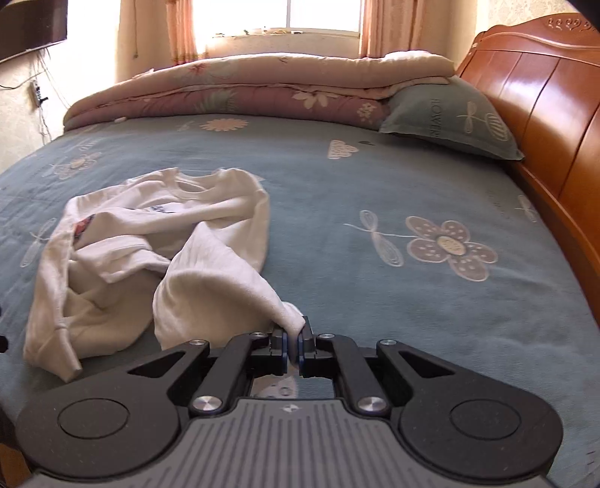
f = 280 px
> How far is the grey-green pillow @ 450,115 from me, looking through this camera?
612 mm.
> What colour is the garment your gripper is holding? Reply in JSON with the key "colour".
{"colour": "white"}
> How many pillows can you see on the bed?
Just one
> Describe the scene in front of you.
I'm looking across a bed with a blue-grey floral cover, where my gripper is pinching part of a rumpled white long-sleeved top. Folded bedding lies along the far side, with a pillow near the wooden headboard on the right. Behind the bed is a bright window with curtains, and part of a dark wall-mounted screen shows at the upper left.
